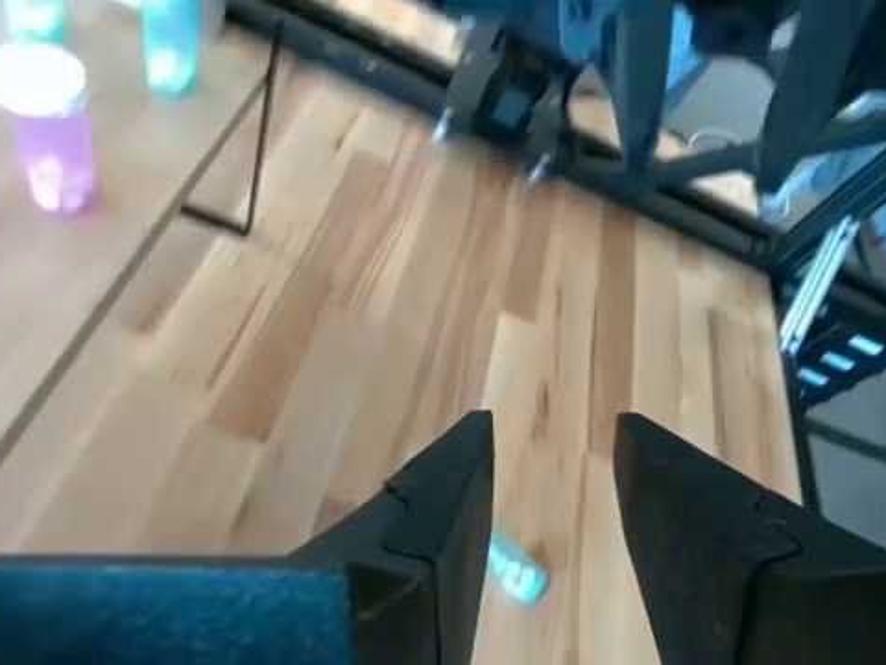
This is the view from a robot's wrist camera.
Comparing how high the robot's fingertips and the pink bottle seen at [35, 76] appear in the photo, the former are lower.
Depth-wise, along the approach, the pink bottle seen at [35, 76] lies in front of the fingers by 124 millimeters.
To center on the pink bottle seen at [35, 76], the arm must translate left.
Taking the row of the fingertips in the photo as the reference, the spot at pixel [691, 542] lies below it.
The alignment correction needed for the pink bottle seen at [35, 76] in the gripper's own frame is 173 millimeters left and 70 millimeters up.
